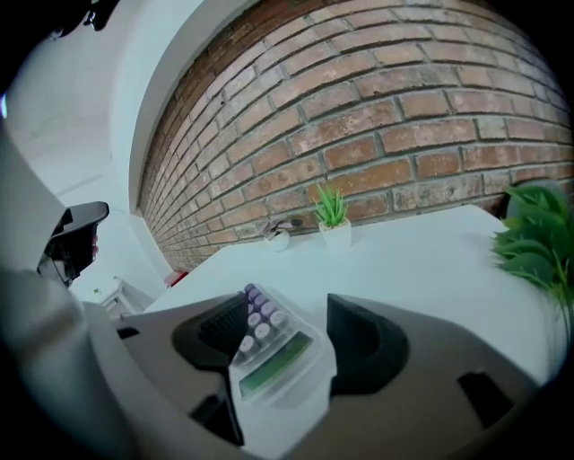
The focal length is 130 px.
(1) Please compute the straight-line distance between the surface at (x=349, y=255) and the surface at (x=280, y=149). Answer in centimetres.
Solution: About 26.9 centimetres.
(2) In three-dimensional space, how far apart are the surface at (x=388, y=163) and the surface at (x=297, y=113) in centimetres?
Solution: I get 21.2 centimetres.
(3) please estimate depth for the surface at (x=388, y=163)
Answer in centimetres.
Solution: The camera is 21.0 centimetres from the surface at (x=388, y=163).
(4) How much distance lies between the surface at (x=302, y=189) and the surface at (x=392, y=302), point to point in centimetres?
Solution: 27.2 centimetres
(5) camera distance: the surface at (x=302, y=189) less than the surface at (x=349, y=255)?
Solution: no
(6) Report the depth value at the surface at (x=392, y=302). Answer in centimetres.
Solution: Close to 11.5 centimetres.
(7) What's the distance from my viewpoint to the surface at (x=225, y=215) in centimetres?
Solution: Estimated at 46.7 centimetres.
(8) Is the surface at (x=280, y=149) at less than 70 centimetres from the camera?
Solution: yes
